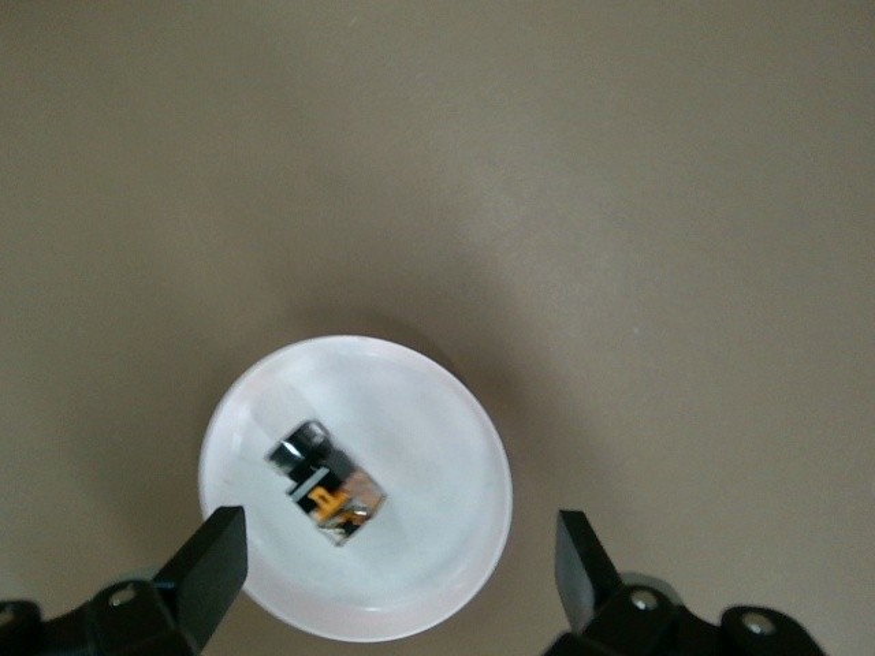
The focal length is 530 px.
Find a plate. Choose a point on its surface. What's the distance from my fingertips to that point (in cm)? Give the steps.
Where the fingertips would meet: pixel (406, 522), depth ≈ 16.4 cm
Plate: pixel (397, 410), depth ≈ 31.0 cm
Ahead = object depth − fingertip depth = 31.0 − 16.4 = 14.6 cm
Right of the fingertips ≈ -1.5 cm
Down from the fingertips ≈ -1.3 cm
Straight-line distance = √(ahead² + right² + down²) = √(14.6² + (-1.5)² + (-1.3)²) = 14.7 cm
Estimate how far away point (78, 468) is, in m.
0.342
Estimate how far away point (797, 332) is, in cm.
29.0
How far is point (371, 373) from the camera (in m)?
0.309
